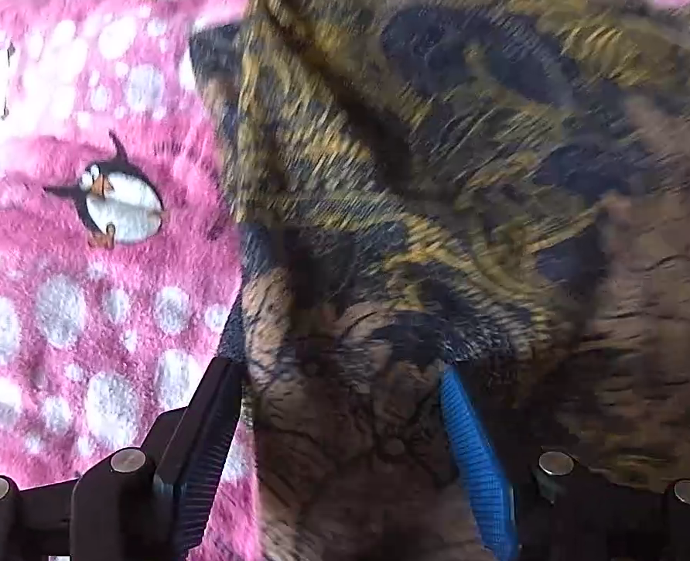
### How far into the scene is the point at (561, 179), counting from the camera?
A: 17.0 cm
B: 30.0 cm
A

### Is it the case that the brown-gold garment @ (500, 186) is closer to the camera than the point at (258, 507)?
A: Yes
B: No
B

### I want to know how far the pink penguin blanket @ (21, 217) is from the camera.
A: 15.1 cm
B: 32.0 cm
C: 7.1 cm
A

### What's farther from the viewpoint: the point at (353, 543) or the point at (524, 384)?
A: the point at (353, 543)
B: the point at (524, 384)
B

